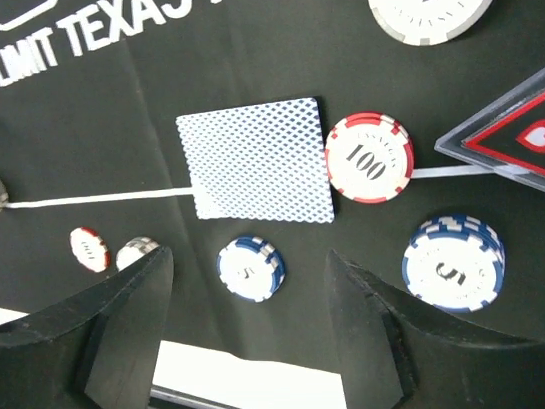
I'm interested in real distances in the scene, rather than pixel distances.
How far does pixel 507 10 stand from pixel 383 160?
68 mm

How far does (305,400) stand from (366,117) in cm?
20.2

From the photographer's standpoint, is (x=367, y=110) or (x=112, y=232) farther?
(x=112, y=232)

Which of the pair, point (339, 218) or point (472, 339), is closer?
point (472, 339)

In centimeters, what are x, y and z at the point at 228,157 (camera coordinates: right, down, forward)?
(-2.4, -2.6, 21.6)

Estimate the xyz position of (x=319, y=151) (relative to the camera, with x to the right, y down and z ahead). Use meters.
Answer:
(0.022, -0.025, 0.188)

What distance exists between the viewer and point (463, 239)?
0.164m

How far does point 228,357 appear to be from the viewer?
293mm

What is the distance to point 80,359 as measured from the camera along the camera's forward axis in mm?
74

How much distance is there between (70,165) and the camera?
0.283 m

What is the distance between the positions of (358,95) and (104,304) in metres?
0.135

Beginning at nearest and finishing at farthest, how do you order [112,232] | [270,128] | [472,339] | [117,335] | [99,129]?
[472,339] < [117,335] < [270,128] < [99,129] < [112,232]

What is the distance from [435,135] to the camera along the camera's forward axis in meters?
0.167

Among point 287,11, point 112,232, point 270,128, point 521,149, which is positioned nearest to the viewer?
point 521,149

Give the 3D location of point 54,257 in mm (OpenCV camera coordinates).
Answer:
(-199, 48, 348)

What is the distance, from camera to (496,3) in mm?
141

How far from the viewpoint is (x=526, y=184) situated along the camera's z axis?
152 mm

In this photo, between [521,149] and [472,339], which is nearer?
[472,339]

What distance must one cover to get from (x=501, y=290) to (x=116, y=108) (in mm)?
231

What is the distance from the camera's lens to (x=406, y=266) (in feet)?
0.591

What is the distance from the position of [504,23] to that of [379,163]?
0.067 meters

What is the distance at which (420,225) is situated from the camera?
185 mm

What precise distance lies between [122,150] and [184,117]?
0.061 meters
